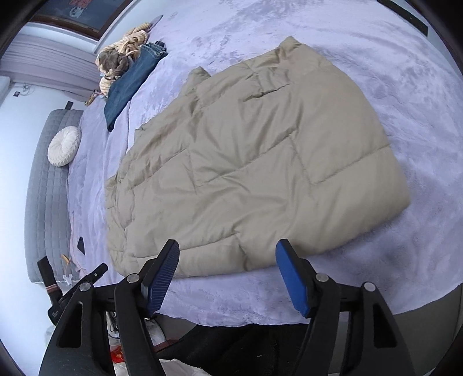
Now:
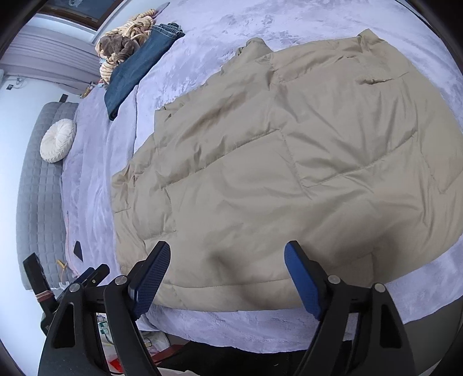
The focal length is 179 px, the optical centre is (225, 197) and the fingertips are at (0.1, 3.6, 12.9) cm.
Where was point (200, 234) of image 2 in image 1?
[144, 218]
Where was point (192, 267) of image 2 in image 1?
[141, 241]
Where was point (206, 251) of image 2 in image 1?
[147, 229]
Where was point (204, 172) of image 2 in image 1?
[151, 178]
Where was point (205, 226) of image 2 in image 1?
[147, 213]
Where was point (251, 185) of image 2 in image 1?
[169, 186]
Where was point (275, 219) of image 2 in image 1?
[179, 208]
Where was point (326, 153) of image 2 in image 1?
[209, 162]
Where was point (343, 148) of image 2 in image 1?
[221, 157]
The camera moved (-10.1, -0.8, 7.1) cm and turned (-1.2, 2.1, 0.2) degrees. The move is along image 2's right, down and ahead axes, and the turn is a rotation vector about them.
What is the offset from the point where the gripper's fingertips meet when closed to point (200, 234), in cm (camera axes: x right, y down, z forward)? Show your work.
Same point in image 1: (144, 218)
Lens distortion: too large to triangulate
Depth ≈ 16.6 cm
Right of the camera = (x - centre x) · depth / focal length = (200 - 225) · 16.6 / 179 = -2.3 cm
Down from the camera = (y - centre y) · depth / focal length = (234 - 197) · 16.6 / 179 = 3.4 cm
From the fingertips = (right, down, depth) - fingertips = (-2.3, 3.4, 16.6) - (0.1, 3.6, 12.9) = (-2.4, -0.2, 3.7) cm
Would closing now pinch that exact spot? no
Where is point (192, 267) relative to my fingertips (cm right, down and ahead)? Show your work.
Same point in image 1: (141, 241)
Lens distortion: too large to triangulate
Depth ≈ 17.1 cm
Right of the camera ≈ -3.4 cm
Down from the camera ≈ 7.2 cm
From the fingertips = (right, down, depth) - fingertips = (-3.4, 7.2, 17.1) - (0.1, 3.6, 12.9) = (-3.5, 3.6, 4.2) cm
Would closing now pinch that exact spot? no
